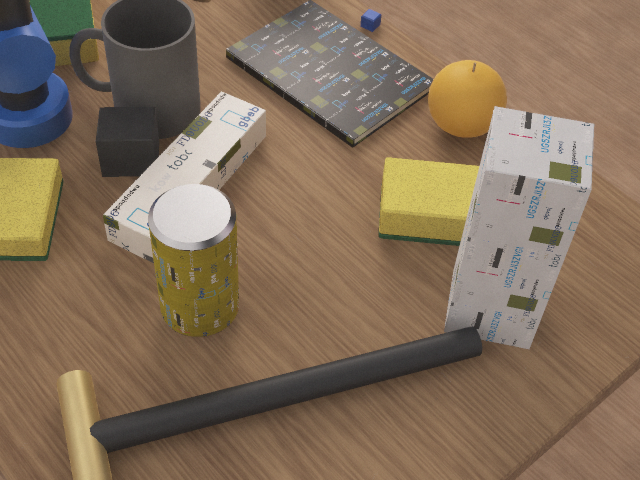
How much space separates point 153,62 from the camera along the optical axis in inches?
34.05

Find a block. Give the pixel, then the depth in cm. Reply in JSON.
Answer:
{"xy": [370, 20], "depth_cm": 104.7}

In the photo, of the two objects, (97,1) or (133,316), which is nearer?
(133,316)

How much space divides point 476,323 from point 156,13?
426mm

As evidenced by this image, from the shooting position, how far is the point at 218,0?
1082 millimetres

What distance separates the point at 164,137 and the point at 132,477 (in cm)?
35.7

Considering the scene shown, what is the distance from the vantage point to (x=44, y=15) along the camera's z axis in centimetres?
98.9

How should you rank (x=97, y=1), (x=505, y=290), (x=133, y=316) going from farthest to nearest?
(x=97, y=1), (x=133, y=316), (x=505, y=290)

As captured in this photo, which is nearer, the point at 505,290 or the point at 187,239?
the point at 187,239

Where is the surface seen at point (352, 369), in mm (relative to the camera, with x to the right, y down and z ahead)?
(25, 101, 752)

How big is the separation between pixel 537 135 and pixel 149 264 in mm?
356

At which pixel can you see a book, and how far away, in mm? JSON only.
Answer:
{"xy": [331, 72], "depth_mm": 995}

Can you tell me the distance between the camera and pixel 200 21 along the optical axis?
105.7 centimetres

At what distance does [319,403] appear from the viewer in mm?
760

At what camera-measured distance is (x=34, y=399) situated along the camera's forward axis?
2.462 feet

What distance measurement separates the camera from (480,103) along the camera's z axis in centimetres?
90.7

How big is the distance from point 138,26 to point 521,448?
529mm

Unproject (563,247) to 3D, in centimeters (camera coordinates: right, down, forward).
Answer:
(17.7, 0.5, 69.8)

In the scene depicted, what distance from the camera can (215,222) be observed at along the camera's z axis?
28.11 inches
